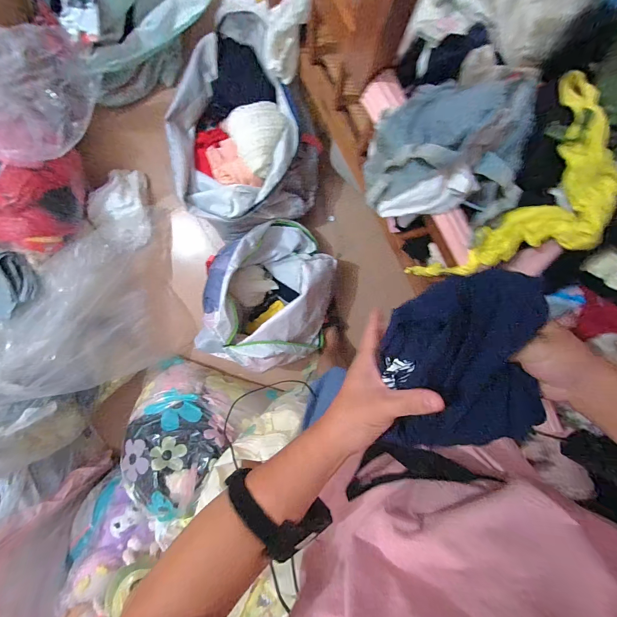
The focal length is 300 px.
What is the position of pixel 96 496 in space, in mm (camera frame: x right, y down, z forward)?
(-834, 738, 1179)

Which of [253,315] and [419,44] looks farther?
[253,315]

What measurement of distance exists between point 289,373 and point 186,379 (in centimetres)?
39.5

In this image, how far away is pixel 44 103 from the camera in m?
0.859

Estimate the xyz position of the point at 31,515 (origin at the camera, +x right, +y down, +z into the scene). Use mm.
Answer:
(-946, 708, 1026)

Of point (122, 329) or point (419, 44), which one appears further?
point (122, 329)

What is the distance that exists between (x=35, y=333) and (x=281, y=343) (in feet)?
2.423

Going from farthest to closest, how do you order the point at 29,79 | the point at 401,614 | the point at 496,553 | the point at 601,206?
the point at 29,79
the point at 601,206
the point at 496,553
the point at 401,614

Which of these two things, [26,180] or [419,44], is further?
[26,180]

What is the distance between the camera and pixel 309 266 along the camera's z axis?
3.285 feet

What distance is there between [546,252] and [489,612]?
51.5 centimetres

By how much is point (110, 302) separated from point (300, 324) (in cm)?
68.4

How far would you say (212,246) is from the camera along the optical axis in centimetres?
128.6

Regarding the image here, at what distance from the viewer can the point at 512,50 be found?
523 millimetres

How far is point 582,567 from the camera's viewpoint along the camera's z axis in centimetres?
23.5

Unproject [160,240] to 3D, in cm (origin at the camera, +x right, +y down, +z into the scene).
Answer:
(-60.0, -27.7, 122.0)

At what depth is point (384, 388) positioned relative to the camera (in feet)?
0.935

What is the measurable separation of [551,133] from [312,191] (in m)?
0.705

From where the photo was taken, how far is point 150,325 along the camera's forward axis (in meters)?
1.183

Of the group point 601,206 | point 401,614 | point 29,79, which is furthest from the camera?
point 29,79

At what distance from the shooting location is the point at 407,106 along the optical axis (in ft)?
1.431

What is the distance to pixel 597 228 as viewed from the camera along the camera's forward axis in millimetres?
460

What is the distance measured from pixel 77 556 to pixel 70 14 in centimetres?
172.0
